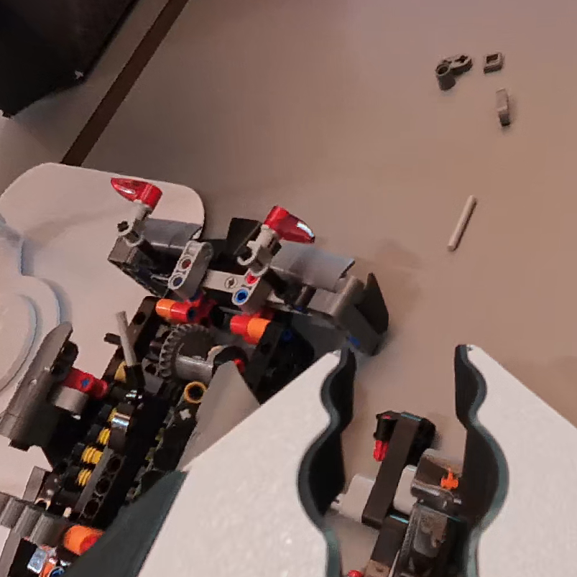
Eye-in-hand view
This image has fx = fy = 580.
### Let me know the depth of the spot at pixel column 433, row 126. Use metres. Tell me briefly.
The spot at pixel column 433, row 126 sits about 0.267 m away.

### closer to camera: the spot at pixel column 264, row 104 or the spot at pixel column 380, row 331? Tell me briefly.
The spot at pixel column 380, row 331 is nearer.

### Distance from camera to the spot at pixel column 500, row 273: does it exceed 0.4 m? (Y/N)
N.

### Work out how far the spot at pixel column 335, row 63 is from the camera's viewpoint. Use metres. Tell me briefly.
0.324 m, roughly.

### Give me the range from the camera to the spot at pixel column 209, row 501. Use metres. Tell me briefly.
Roughly 0.087 m.

